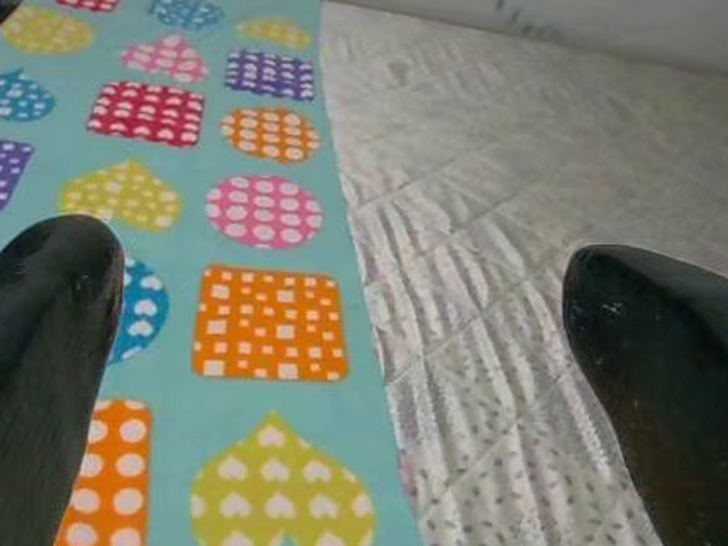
Out of the point at (x=133, y=6) and the point at (x=98, y=59), which one is the farther away? the point at (x=133, y=6)
Camera distance of the point at (x=482, y=324)? Roughly is fine. ~0.69 m
From the viewpoint of this shot, is the point at (x=470, y=71) under 3 m away? Yes or no? yes
closer to camera: the point at (x=584, y=298) or the point at (x=42, y=328)? the point at (x=42, y=328)
Please tell me the depth of the point at (x=701, y=343) as seen from the camera. Roughly is fine. ~0.07 m
How far apart, point to point, are the point at (x=133, y=6) and the point at (x=482, y=324)? Roughly is fine. ~0.74 m
